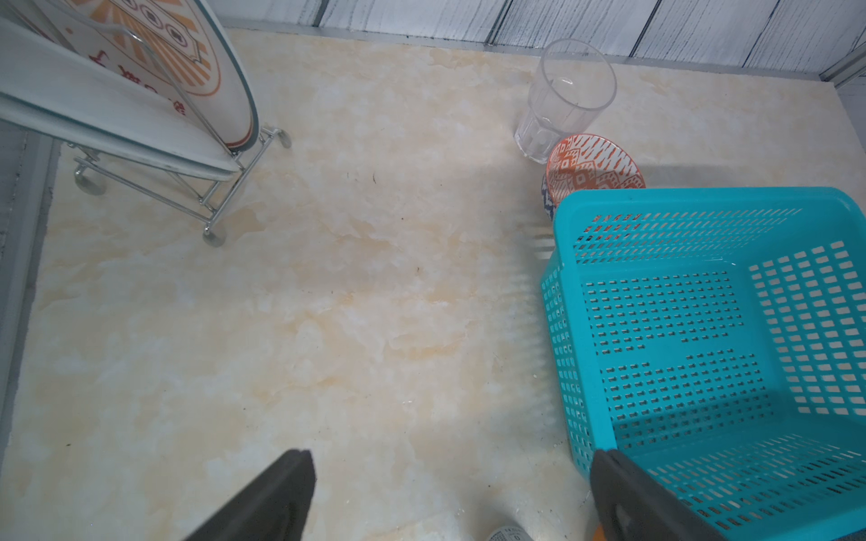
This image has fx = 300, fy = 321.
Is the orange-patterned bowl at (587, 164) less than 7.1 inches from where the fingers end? Nope.
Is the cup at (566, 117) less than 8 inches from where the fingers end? Nope.
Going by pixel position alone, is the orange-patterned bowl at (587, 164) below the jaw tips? Nope.
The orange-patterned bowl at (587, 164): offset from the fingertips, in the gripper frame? 6.4 inches to the right, 1.8 inches up, 11.6 inches forward.
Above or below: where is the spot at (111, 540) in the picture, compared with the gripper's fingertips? Below.
